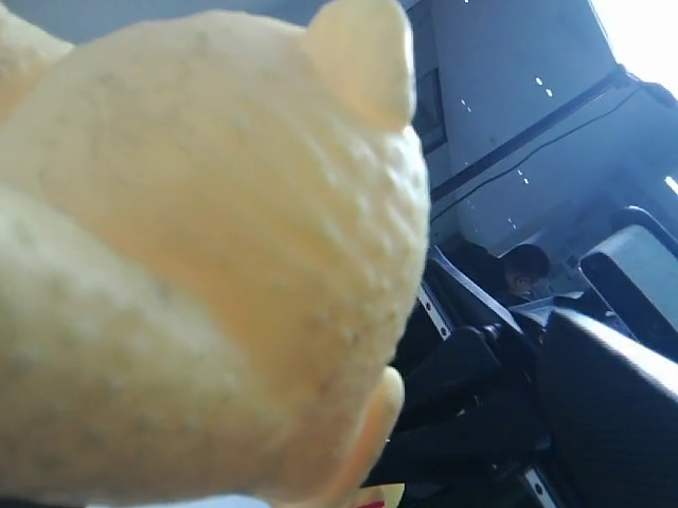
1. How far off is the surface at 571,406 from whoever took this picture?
~0.098 m
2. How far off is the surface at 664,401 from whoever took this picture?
~0.078 m
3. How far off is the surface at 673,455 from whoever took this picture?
~0.070 m
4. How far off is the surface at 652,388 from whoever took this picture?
~0.082 m
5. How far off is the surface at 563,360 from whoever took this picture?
~0.100 m
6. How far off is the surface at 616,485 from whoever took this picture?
~0.083 m
